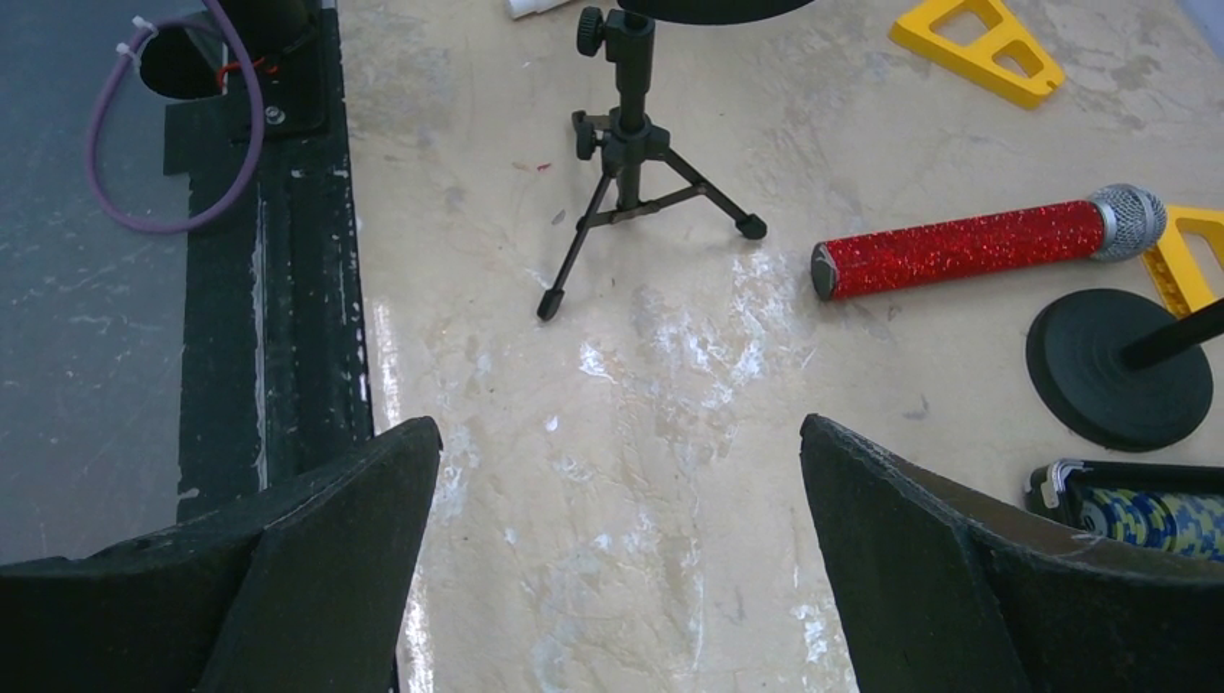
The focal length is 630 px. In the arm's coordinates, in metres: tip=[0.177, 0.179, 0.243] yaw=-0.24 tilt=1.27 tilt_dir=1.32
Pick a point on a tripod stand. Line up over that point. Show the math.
Tripod stand: at (618, 133)
Going straight down, the gripper lands at: (612, 580)
Gap right in the picture: about 0.002 m
Gap up in the picture: about 0.225 m
Picture right, in the arm's axes = (cos(yaw), sin(yaw)) = (cos(-0.24), sin(-0.24)) = (0.971, -0.238)
Picture up, in the arm's axes = (-sin(yaw), cos(yaw)) = (0.238, 0.971)
Move = gap right * picture right + gap up * picture up = 0.002 * (0.971, -0.238) + 0.225 * (0.238, 0.971) = (0.055, 0.218) m
Goal = tip + move = (0.177, 0.179) + (0.055, 0.218) = (0.232, 0.397) m
Length of the move = sqrt(0.055^2 + 0.218^2) = 0.225 m
Lined up to begin with (within 0.02 m)? 0.225 >= 0.02, so no
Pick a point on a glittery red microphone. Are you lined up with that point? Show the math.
Glittery red microphone: at (1107, 227)
Going straight down, the gripper lands at: (612, 580)
Gap right in the picture: about 0.320 m
Gap up in the picture: about 0.208 m
Picture right, in the arm's axes = (cos(yaw), sin(yaw)) = (cos(-0.24), sin(-0.24)) = (0.971, -0.238)
Picture up, in the arm's axes = (-sin(yaw), cos(yaw)) = (0.238, 0.971)
Move = gap right * picture right + gap up * picture up = 0.320 * (0.971, -0.238) + 0.208 * (0.238, 0.971) = (0.360, 0.126) m
Goal = tip + move = (0.177, 0.179) + (0.360, 0.126) = (0.537, 0.305) m
Length of the move = sqrt(0.360^2 + 0.126^2) = 0.381 m
Lined up (within 0.02 m)? 0.381 >= 0.02, so no
